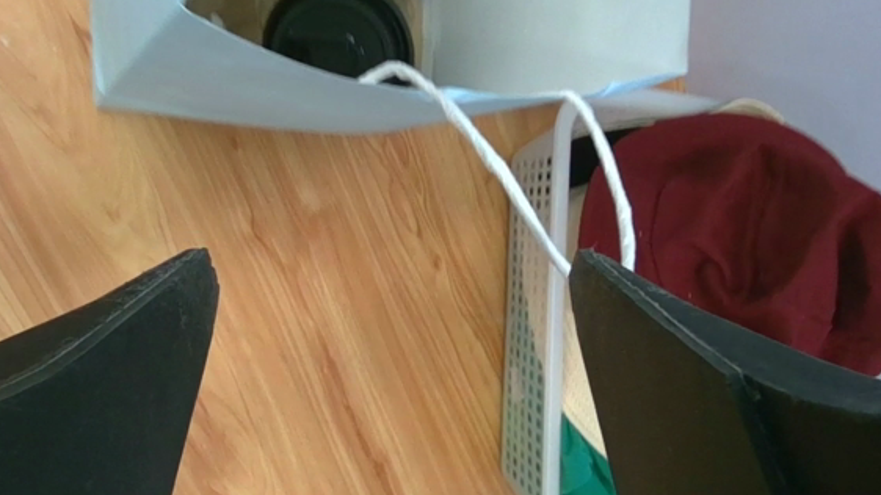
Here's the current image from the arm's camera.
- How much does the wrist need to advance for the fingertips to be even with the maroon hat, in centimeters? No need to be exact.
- Roughly 15 cm.
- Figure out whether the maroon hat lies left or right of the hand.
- Right.
